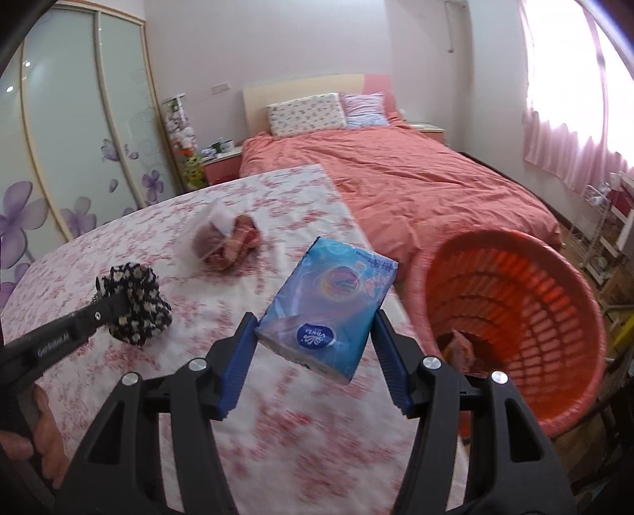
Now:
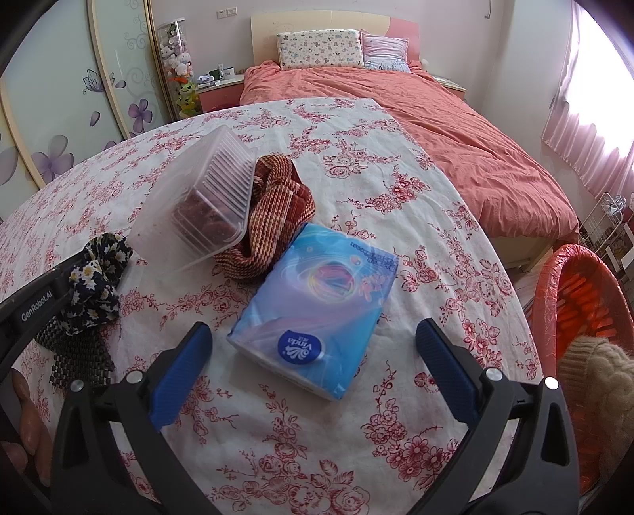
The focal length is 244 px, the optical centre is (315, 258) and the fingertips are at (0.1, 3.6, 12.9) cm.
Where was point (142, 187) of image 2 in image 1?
[169, 233]
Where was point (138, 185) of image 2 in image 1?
[166, 231]
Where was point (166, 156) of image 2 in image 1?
[183, 215]
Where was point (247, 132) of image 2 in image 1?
[231, 200]
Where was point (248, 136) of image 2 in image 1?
[231, 202]
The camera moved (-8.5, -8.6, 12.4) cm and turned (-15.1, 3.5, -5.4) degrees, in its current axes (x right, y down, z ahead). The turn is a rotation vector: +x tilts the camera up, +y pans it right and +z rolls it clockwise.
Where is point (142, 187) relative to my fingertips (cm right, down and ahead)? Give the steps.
Match in image 1: (169, 233)
Lens distortion: too large to triangulate
Estimated depth ≈ 19.1 cm
Right of the camera ≈ -17.4 cm
Down from the camera ≈ -7.1 cm
Offset = (right, down, depth) - fingertips = (-17.4, -7.1, 19.1) - (0.1, 3.6, 12.9) = (-17.5, -10.7, 6.2) cm
Is that point where the fingertips would close? no
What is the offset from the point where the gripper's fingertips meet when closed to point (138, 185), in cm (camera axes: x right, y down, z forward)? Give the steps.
Match in image 1: (166, 231)
Lens distortion: too large to triangulate
Estimated depth ≈ 19.5 cm
Right of the camera ≈ -18.4 cm
Down from the camera ≈ -7.7 cm
Offset = (right, down, depth) - fingertips = (-18.4, -7.7, 19.5) - (0.1, 3.6, 12.9) = (-18.5, -11.3, 6.6) cm
Is that point where the fingertips would close? no
